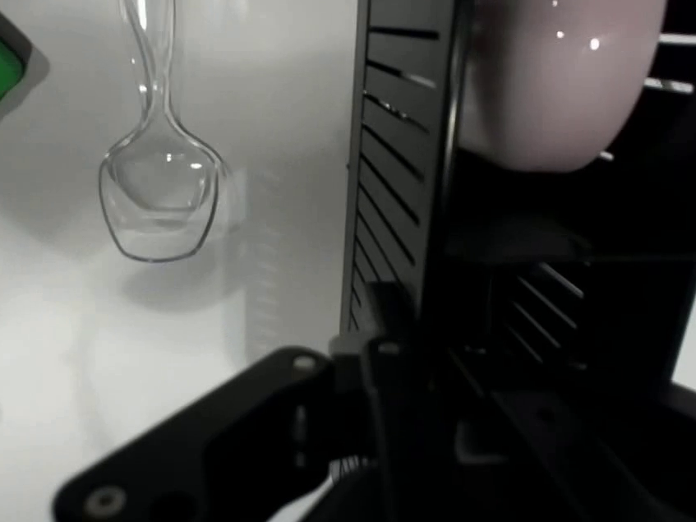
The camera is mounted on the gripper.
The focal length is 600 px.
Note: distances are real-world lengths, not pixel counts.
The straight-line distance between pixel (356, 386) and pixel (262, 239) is 21 cm.
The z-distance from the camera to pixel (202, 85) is 29 cm.
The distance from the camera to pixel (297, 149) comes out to 31 cm.
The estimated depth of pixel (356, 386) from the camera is 12 cm.
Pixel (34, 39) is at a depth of 26 cm.
